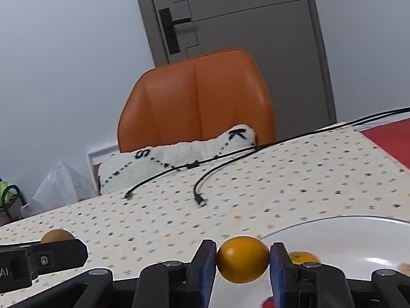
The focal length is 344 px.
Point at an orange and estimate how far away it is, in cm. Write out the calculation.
Pixel: (242, 259)
Endpoints: (242, 236), (242, 283)
Size in pixels = 283 - 236 = 47 px
True size ≈ 1.9 cm
Depth = focal length * true size / size in pixels = 344 * 1.9 / 47 = 13.9 cm
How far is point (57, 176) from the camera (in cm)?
154.7
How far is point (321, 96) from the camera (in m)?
1.887
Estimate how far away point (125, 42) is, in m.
1.604
